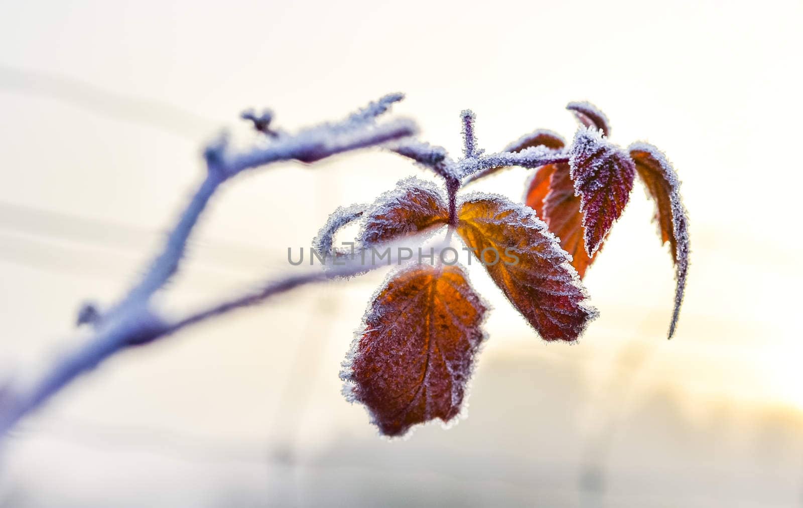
The length of the orange leaf at (666, 212) is about 4.3 centimetres.
